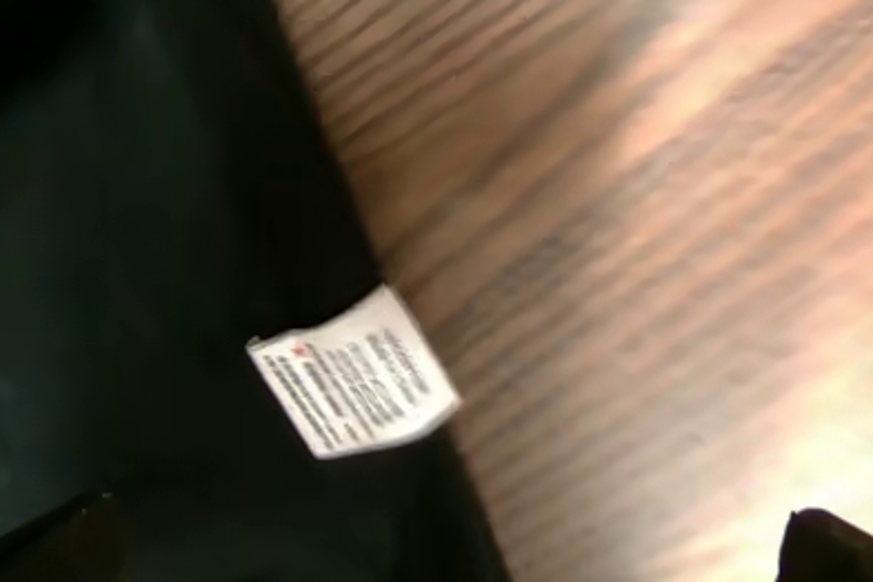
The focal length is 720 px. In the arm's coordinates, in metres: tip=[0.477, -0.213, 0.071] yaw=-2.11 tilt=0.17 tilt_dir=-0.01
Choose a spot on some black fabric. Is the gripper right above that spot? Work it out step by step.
Black fabric: pixel (47, 203)
Where the gripper would land: (482, 332)
Offset right in the picture ≈ -0.096 m
Offset up in the picture ≈ 0.029 m
Picture right, in the arm's axes = (cos(yaw), sin(yaw)) = (cos(-2.11), sin(-2.11)) = (-0.513, -0.858)
Picture up, in the arm's axes = (-sin(yaw), cos(yaw)) = (0.858, -0.513)
Move = offset right × picture right + offset up × picture up = -0.096 × (-0.513, -0.858) + 0.029 × (0.858, -0.513) = (0.074, 0.067) m
Goal = tip + move = (0.477, -0.213) + (0.074, 0.067) = (0.551, -0.146) m
Distance to move = √(0.074² + 0.067²) = 0.100 m
Lined up (within 0.02 m)? 0.100 ≥ 0.02, so no
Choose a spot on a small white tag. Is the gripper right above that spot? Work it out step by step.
Small white tag: pixel (354, 374)
Where the gripper would land: (482, 332)
Offset right in the picture ≈ -0.020 m
Offset up in the picture ≈ 0.009 m (measured in the arm's xy plane; from this camera angle, the point appears below the landing spot)
Picture right, in the arm's axes = (cos(yaw), sin(yaw)) = (cos(-2.11), sin(-2.11)) = (-0.513, -0.858)
Picture up, in the arm's axes = (-sin(yaw), cos(yaw)) = (0.858, -0.513)
Move = offset right × picture right + offset up × picture up = -0.020 × (-0.513, -0.858) + 0.009 × (0.858, -0.513) = (0.018, 0.013) m
Goal = tip + move = (0.477, -0.213) + (0.018, 0.013) = (0.495, -0.200) m
Distance to move = √(0.018² + 0.013²) = 0.022 m
Lined up (within 0.02 m)? 0.022 ≥ 0.02, so no
